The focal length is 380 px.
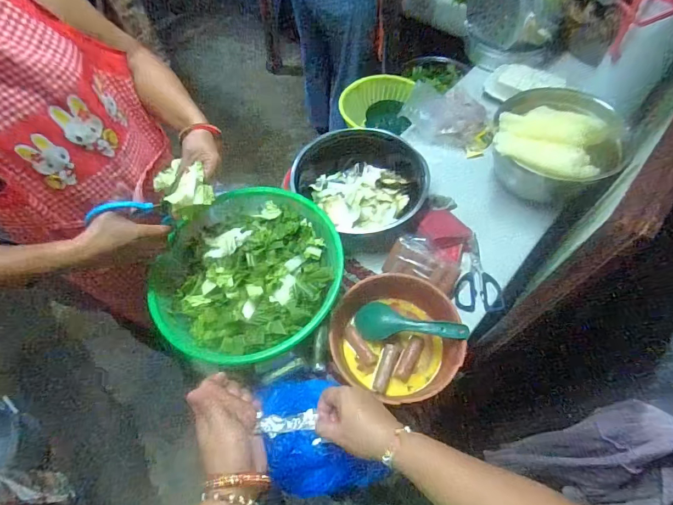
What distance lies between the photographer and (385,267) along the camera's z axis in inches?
30.23

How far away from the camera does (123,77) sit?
65.3 cm

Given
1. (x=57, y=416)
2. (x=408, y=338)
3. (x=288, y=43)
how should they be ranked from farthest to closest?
(x=288, y=43) → (x=57, y=416) → (x=408, y=338)

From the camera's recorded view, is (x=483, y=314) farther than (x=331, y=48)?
No

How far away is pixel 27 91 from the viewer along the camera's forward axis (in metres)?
0.500

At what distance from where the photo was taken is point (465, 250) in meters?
0.786

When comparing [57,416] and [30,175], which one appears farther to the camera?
[57,416]

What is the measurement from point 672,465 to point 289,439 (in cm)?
49.1

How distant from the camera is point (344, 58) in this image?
4.394 ft

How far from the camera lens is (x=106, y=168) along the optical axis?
1.996ft

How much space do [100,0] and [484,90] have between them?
1.763 m

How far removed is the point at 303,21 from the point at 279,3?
0.954 m

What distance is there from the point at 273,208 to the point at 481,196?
1.568ft

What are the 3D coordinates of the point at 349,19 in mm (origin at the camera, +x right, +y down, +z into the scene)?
(42, -762, 1247)

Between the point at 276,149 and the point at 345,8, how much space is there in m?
0.774

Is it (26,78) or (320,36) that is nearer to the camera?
(26,78)

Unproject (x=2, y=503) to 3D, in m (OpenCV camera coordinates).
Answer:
(-0.842, 0.633, 0.951)

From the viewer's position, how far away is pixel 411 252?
739mm

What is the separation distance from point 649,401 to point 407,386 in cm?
32.0

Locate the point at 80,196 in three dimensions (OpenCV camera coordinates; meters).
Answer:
(-0.398, -0.086, 0.585)

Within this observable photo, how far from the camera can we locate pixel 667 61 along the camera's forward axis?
788mm

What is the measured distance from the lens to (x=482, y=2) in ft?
3.288

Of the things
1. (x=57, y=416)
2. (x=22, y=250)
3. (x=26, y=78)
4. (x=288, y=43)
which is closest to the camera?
(x=26, y=78)
